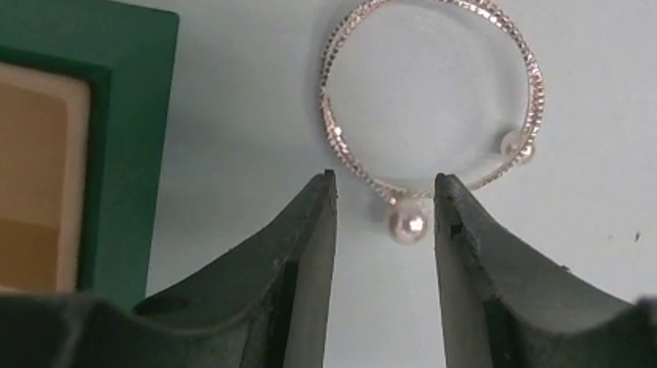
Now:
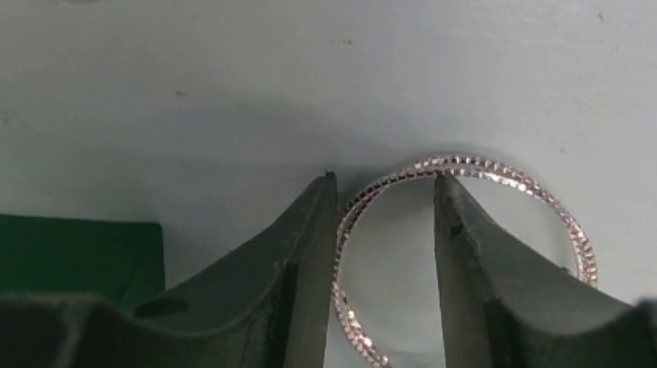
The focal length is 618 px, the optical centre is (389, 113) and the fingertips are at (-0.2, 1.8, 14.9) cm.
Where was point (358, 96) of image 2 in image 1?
out of view
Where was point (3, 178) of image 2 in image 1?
out of view
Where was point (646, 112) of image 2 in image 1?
out of view
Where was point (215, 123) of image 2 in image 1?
out of view
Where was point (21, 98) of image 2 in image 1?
out of view
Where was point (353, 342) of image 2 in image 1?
[332, 142]
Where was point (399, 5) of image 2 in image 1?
out of view
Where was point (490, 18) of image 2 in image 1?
out of view
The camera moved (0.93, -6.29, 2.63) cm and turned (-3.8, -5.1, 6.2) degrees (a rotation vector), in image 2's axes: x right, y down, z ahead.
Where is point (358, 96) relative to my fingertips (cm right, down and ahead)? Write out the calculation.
Match in image 1: out of view, so can't triangulate
Depth by eye ≈ 14.4 cm
Right of the camera = (x − centre x) × depth ÷ focal length = (358 − 389) × 14.4 ÷ 618 = -0.7 cm
Down from the camera = (y − centre y) × depth ÷ focal length = (96 − 113) × 14.4 ÷ 618 = -0.4 cm
From the fingertips = (right, down, depth) − fingertips = (-0.7, -0.4, 14.4) − (-0.2, 1.8, 14.9) = (-0.5, -2.2, -0.5) cm
Between the fingers? maybe
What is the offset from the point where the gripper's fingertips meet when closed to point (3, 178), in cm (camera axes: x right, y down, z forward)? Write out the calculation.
Match in image 1: out of view, so can't triangulate
Depth by eye ≈ 15.0 cm
Right of the camera = (x − centre x) × depth ÷ focal length = (3 − 389) × 15.0 ÷ 618 = -9.4 cm
Down from the camera = (y − centre y) × depth ÷ focal length = (178 − 113) × 15.0 ÷ 618 = 1.6 cm
From the fingertips = (right, down, depth) − fingertips = (-9.4, 1.6, 15.0) − (-0.2, 1.8, 14.9) = (-9.2, -0.2, 0.1) cm
Between the fingers? no
